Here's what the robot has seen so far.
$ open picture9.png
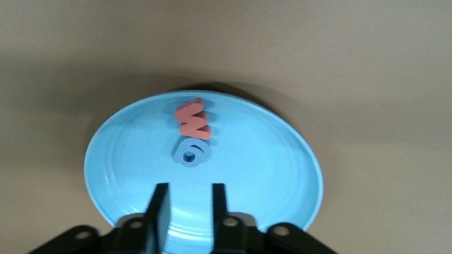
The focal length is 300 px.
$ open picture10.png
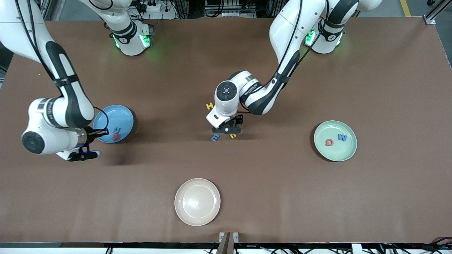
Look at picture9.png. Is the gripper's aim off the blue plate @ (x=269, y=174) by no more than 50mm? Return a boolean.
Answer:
false
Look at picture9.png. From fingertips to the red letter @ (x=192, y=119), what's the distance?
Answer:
73mm
